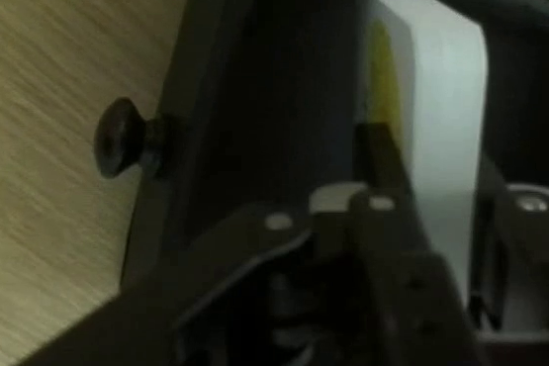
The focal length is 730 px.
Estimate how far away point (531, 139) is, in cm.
26.6
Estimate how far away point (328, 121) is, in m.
0.249
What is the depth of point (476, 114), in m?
0.140
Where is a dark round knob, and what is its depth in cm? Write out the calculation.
Location: (141, 141)
Edge pixels: (95, 137), (163, 137)
Apparent span = 163 - 95 = 68 px
True span ≈ 2.1 cm
Depth = focal length * true span / apparent span = 730 * 2.1 / 68 = 22.5 cm
